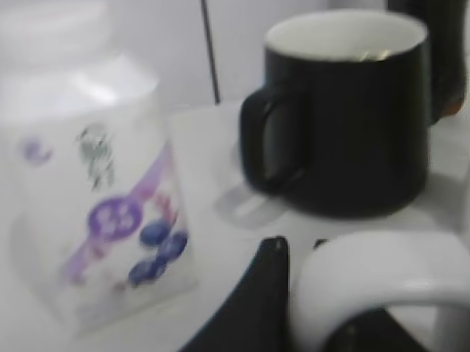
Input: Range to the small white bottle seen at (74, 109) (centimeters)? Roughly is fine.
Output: 16 centimeters
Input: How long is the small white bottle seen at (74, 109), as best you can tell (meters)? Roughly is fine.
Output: 0.12 meters
